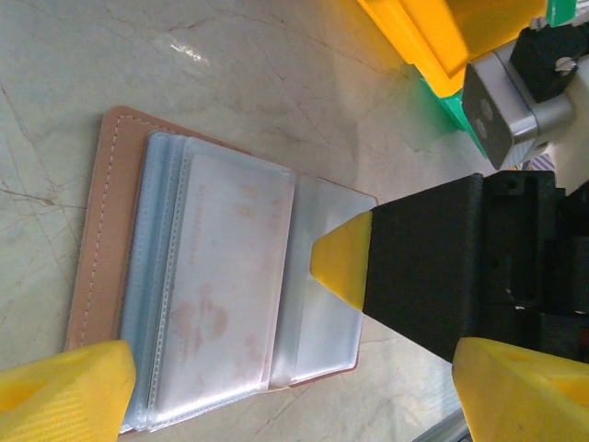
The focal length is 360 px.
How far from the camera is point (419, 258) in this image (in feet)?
0.38

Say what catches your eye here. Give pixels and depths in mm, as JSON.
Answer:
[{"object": "pale card", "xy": [230, 276], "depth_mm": 131}]

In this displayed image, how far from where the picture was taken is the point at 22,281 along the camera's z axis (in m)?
0.10

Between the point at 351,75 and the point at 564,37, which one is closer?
the point at 564,37

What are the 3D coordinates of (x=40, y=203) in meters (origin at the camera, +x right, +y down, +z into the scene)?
(-0.070, -0.005, 0.100)

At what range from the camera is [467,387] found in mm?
88

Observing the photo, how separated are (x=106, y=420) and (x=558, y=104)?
0.17m

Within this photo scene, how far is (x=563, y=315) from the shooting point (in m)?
0.10

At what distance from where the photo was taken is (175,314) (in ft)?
0.39

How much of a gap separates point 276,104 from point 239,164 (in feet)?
0.18

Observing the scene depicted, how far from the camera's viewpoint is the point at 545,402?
62 mm

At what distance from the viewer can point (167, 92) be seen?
126mm

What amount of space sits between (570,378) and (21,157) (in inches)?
5.44

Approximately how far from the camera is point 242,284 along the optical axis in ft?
0.45

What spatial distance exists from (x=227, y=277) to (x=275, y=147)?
6.7 cm

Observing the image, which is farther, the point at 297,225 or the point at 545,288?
the point at 297,225

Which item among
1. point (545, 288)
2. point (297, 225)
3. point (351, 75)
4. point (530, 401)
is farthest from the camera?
point (351, 75)

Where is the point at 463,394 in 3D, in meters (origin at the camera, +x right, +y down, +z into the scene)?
(0.043, 0.043, 0.089)
